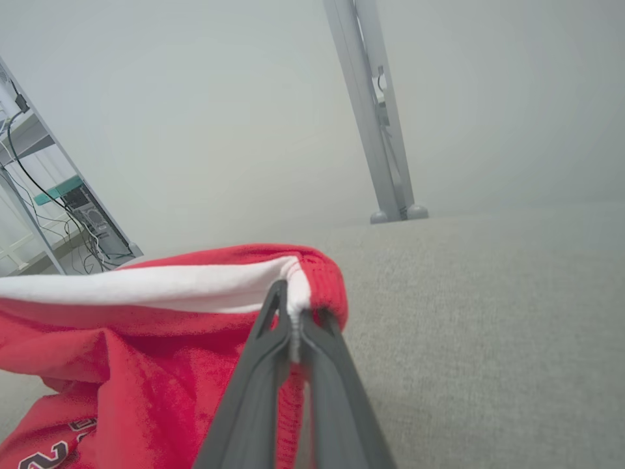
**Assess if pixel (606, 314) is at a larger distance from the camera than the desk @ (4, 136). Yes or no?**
no

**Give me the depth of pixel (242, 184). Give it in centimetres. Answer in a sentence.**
From the viewpoint of this photo, pixel (242, 184) is 76.6 cm away.

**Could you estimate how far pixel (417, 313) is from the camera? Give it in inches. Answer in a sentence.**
From where the picture was taken, pixel (417, 313) is about 9.3 in away.

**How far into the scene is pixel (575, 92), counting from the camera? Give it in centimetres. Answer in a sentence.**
Seen from the camera, pixel (575, 92) lies at a depth of 44.5 cm.

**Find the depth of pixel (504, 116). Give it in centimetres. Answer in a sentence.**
Relative to the camera, pixel (504, 116) sits at a depth of 49.7 cm.

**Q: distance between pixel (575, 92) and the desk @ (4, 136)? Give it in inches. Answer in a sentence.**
The vector from pixel (575, 92) to the desk @ (4, 136) has a length of 56.3 in.

